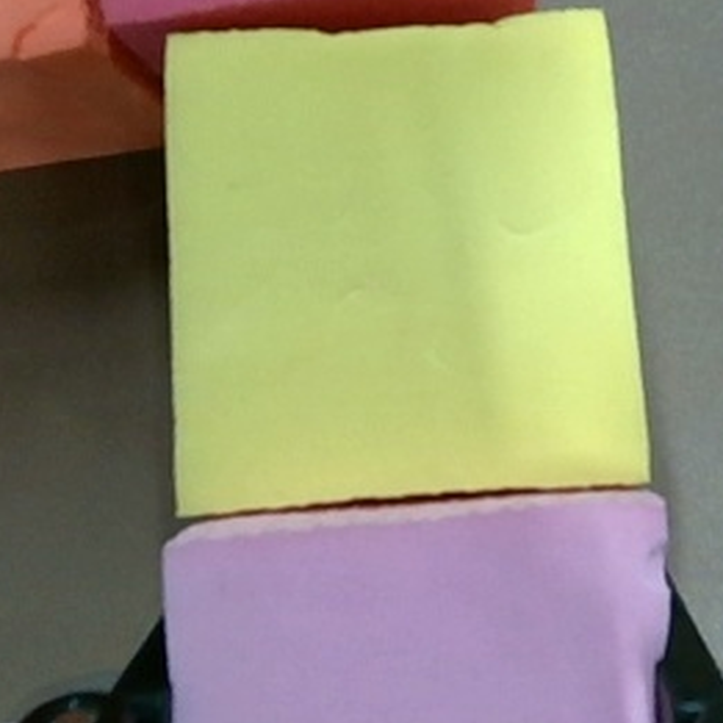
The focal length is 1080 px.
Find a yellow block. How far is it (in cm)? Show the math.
Location: (403, 292)
Opposite edges: (380, 32), (414, 493)
Span in the image = sqrt((414 - 380)**2 + (493 - 32)**2) = 462 px
Physical span ~ 6.0 cm
Depth = focal length * physical span / span in the image = 1080 * 6.0 / 462 = 14.0 cm
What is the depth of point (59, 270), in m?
0.20
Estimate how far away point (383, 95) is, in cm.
14.0
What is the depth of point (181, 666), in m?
0.12
